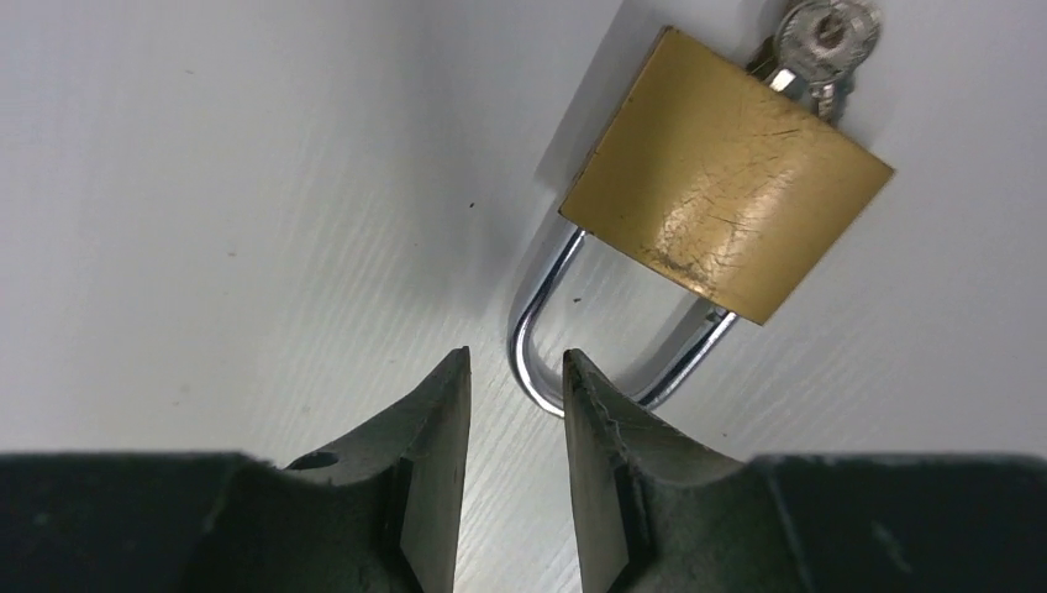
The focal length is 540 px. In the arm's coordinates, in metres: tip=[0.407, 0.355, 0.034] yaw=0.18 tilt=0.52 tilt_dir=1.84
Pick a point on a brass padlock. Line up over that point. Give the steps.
Brass padlock: pixel (725, 185)
Where the gripper would land: (518, 331)
Offset right in the picture ≈ 0.051 m
Offset up in the picture ≈ 0.049 m
Picture right, in the arm's axes = (cos(yaw), sin(yaw)) = (cos(0.18), sin(0.18)) = (0.984, 0.179)
Picture up, in the arm's axes = (-sin(yaw), cos(yaw)) = (-0.179, 0.984)
Move = offset right × picture right + offset up × picture up = 0.051 × (0.984, 0.179) + 0.049 × (-0.179, 0.984) = (0.041, 0.057) m
New position = tip + move = (0.407, 0.355) + (0.041, 0.057) = (0.448, 0.412) m
Length of the move = √(0.041² + 0.057²) = 0.070 m
Lined up already (within 0.02 m)? 0.070 ≥ 0.02, so no
